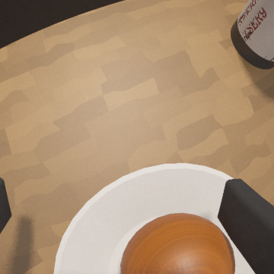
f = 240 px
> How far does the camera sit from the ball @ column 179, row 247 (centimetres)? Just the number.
8.8
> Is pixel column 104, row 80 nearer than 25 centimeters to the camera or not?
yes
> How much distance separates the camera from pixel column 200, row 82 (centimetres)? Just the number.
17.0
